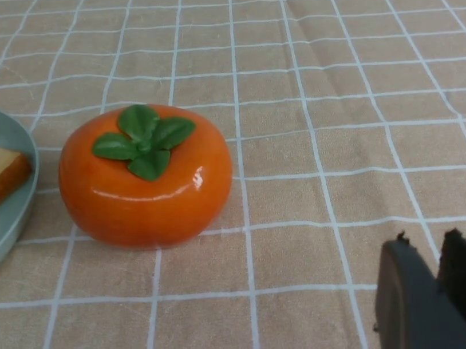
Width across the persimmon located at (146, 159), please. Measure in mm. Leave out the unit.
86

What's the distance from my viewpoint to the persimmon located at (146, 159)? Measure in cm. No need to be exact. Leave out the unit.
25

